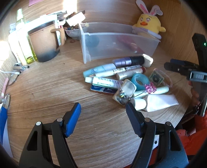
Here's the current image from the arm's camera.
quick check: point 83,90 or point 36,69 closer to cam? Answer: point 83,90
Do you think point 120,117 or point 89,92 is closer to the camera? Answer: point 120,117
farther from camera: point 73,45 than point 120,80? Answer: Yes
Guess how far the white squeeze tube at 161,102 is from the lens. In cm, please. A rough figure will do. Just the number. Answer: 12
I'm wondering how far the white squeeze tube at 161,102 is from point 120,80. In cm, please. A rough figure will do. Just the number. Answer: 10
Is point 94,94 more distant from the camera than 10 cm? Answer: Yes
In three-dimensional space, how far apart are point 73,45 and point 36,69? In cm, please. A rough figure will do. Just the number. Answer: 15
